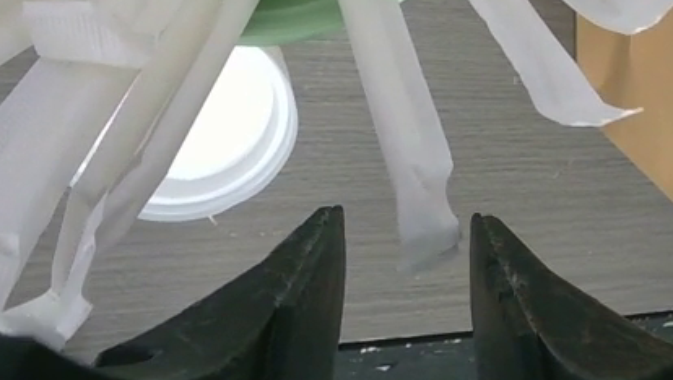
Estimate how far from the lens the point at [238, 124] is. In mm, please. Just the number. Answer: 281
In this picture, how far from the camera is the point at [311, 317] in mm? Just the number. Answer: 91
From this vantage point, how far off is the point at [390, 322] in mm? Just the number. Answer: 430
Tell me how far into the scene the point at [439, 296] sits, measured from the camera. In mm, please. Just the number. Answer: 426
